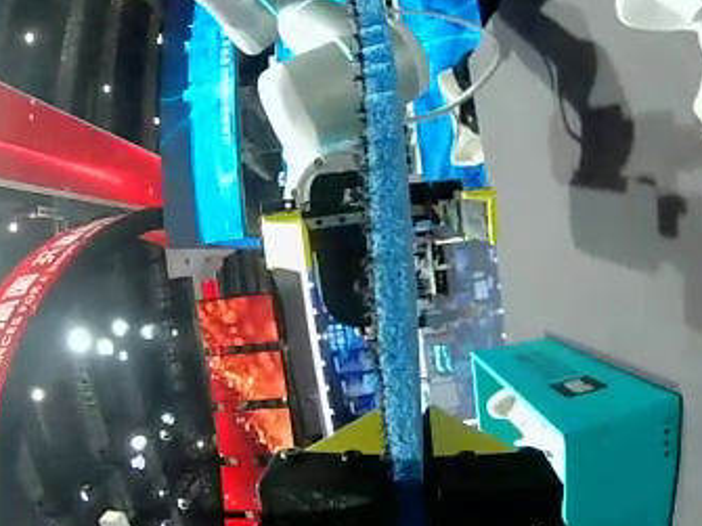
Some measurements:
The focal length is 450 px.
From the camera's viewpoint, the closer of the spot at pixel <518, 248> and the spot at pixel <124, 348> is the spot at pixel <518, 248>.
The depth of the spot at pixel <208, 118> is 2.51 m.
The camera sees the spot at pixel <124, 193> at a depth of 4.25 m.
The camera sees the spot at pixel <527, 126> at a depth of 0.67 m.
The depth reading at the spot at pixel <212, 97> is 2.51 m.
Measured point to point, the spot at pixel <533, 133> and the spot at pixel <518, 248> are 0.24 m apart.
